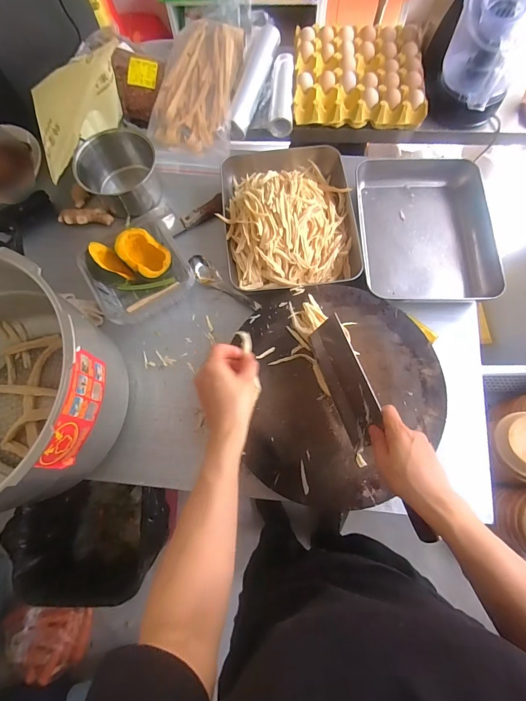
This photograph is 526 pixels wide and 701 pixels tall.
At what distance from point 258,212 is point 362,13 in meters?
1.510

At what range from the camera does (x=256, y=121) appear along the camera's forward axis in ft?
2.658

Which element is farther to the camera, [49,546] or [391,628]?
[49,546]

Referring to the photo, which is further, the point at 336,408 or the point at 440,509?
the point at 336,408

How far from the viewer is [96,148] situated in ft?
2.134

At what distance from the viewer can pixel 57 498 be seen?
0.979 metres

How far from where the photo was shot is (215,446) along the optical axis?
38.0 centimetres

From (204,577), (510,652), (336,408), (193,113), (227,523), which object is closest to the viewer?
(510,652)

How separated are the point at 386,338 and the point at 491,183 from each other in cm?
134.5

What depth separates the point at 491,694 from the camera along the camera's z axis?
18.7 centimetres

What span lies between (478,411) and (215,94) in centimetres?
84.1

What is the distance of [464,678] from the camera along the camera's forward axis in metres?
0.194

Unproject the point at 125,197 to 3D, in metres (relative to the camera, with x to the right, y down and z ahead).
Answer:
(-0.269, -0.298, 0.668)

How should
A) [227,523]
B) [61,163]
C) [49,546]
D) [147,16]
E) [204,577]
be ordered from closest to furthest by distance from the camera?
[204,577] → [227,523] → [61,163] → [49,546] → [147,16]

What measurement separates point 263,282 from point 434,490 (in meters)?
0.429

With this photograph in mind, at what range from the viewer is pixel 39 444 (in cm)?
36.1

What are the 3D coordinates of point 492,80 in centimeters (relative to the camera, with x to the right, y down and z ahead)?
(43.7, -51.3, 65.0)

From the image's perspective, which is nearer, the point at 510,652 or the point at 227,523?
the point at 510,652

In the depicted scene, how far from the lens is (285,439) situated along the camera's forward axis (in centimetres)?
51.6

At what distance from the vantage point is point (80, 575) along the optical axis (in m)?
0.914

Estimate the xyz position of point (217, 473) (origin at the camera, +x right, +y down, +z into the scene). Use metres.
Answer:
(-0.048, 0.131, 0.364)

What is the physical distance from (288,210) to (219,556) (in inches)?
20.58

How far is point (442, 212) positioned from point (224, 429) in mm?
614
